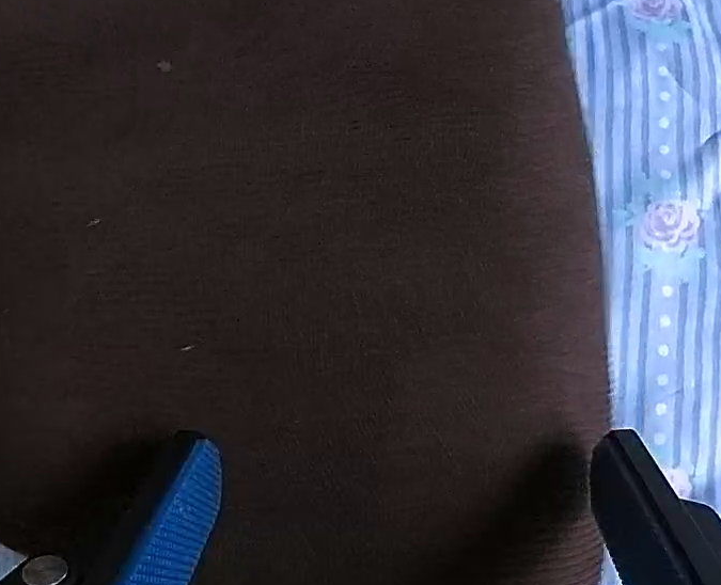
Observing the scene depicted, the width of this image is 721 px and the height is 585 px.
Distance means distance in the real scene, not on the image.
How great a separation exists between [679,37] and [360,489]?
19.2 centimetres

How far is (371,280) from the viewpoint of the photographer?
0.414 ft

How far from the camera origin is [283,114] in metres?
0.135

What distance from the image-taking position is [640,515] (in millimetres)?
86

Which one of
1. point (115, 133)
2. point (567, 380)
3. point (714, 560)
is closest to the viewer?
point (714, 560)

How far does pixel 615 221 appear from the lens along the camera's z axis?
201 mm

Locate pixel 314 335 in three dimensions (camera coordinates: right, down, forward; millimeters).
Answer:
(-9, 8, 126)

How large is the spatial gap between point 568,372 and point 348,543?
0.053m

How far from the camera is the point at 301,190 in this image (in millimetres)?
132

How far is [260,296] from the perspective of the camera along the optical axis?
12.9cm

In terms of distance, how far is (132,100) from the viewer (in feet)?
0.464

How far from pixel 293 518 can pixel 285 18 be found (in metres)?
0.107

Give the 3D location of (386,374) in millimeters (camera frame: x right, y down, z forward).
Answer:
(5, 15, 122)

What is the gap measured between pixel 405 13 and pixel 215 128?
0.161 feet

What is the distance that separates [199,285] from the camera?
0.430 feet

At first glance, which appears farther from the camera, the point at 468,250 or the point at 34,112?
the point at 34,112

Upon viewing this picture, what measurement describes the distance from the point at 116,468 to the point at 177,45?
9.5 centimetres

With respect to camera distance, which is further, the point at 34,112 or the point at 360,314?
the point at 34,112

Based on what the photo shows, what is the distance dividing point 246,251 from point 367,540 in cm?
6.1

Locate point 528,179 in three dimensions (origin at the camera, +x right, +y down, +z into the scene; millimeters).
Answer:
(34, -23, 128)

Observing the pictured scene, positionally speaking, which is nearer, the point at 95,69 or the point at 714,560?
the point at 714,560

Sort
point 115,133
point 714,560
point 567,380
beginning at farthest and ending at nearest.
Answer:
1. point 115,133
2. point 567,380
3. point 714,560

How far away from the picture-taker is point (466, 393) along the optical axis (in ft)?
0.394
